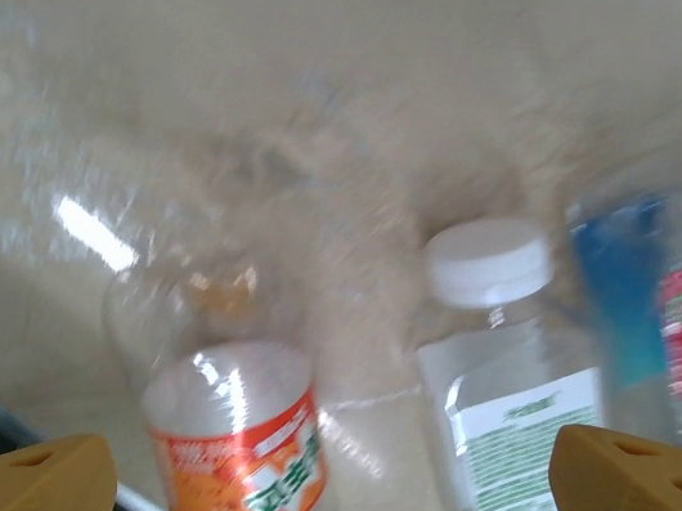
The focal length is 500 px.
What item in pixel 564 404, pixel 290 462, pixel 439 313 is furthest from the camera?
pixel 439 313

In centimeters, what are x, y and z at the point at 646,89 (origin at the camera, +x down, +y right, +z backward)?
(-6.3, 11.6, -19.5)

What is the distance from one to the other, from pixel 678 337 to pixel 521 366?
4.9 cm

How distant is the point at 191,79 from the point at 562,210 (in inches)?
5.91

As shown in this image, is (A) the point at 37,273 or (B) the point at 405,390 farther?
(B) the point at 405,390

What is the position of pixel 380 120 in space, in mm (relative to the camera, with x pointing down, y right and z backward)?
(-49, 14, -183)

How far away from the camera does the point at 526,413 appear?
0.18 m

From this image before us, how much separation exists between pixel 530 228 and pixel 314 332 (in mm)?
91

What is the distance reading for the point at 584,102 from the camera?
19.3 cm

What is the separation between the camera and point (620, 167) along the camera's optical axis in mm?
203

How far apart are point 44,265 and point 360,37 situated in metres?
0.14

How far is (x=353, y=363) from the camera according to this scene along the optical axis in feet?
0.69

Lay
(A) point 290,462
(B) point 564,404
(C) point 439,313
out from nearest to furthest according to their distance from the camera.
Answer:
(A) point 290,462, (B) point 564,404, (C) point 439,313

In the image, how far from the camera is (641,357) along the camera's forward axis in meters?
0.23

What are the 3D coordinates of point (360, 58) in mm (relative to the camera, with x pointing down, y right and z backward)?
(-68, 7, -176)

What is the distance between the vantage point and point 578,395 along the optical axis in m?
0.18

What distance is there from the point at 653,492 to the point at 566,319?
0.16 metres

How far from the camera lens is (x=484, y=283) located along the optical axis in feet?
0.54

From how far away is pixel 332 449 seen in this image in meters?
0.22

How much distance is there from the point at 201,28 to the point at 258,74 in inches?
0.90

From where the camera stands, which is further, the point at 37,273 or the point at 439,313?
the point at 439,313

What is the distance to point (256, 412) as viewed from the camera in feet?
0.48

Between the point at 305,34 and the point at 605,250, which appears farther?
the point at 605,250
